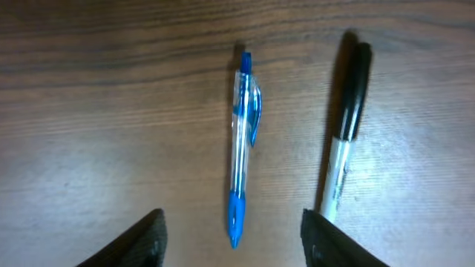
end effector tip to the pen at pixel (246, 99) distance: 0.066 meters
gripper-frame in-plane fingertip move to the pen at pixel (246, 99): 0.006 meters to the right, then 0.033 meters up
